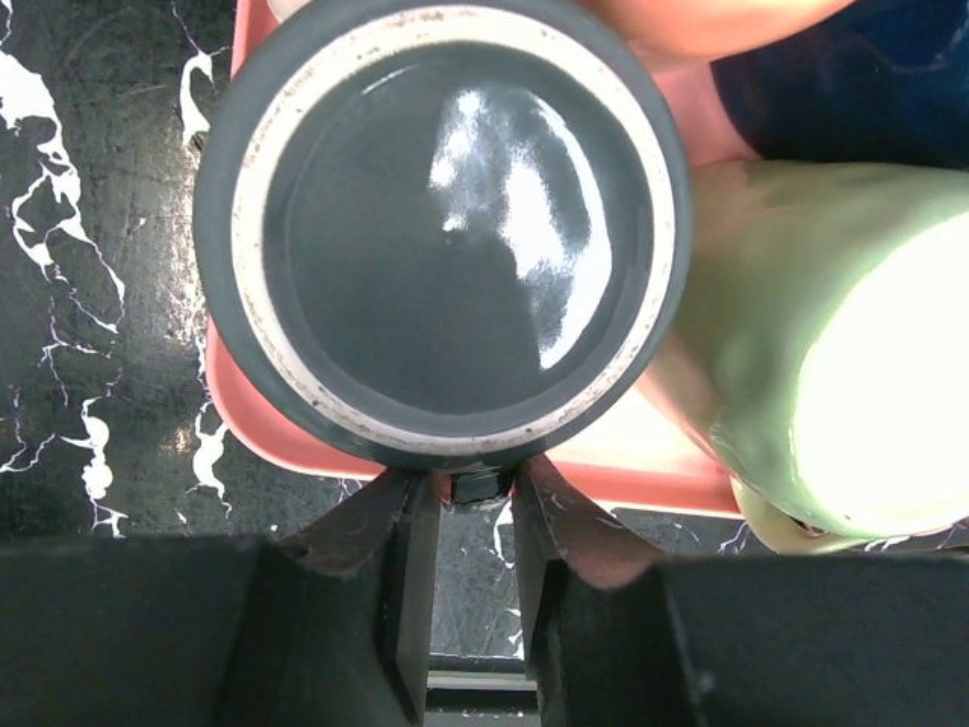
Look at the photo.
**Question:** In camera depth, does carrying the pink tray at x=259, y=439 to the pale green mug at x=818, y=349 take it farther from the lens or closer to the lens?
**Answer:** Closer.

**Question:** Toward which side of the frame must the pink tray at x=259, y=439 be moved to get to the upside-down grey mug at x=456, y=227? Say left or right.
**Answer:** Right.

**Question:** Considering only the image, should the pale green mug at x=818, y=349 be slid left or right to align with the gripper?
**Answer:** Left.

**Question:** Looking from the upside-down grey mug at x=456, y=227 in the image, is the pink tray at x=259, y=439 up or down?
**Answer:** Down.

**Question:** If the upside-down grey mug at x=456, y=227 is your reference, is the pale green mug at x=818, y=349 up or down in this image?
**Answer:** Down.

